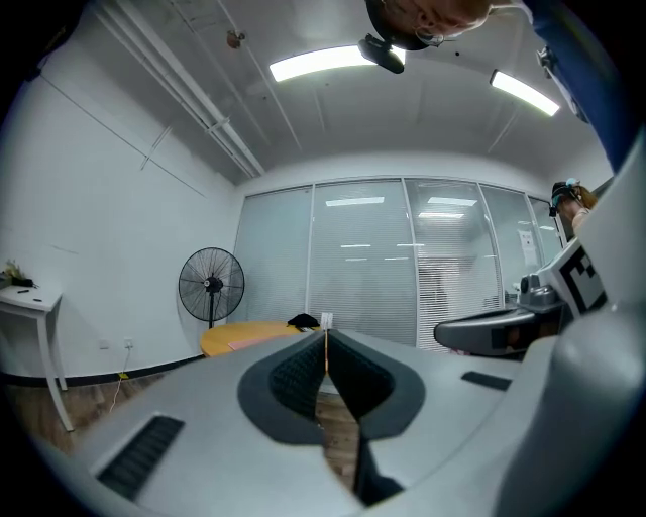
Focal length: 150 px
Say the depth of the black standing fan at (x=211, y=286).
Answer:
1.32 m
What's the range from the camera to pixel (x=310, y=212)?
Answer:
1.68 m
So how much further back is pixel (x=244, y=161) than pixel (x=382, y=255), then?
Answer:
0.29 m
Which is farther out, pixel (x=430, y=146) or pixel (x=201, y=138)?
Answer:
Pixel (x=430, y=146)
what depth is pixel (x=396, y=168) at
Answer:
1.57 m
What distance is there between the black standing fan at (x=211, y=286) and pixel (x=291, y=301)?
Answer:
0.83 m
